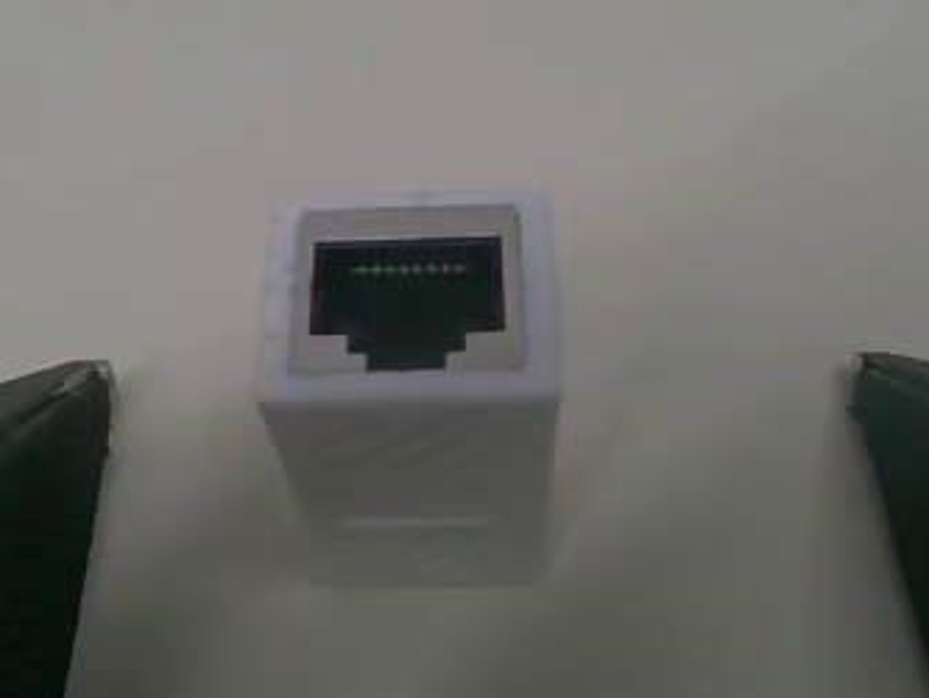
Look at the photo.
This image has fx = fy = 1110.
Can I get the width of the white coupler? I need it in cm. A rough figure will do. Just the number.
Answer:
2
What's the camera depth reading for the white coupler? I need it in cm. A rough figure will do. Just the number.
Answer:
8
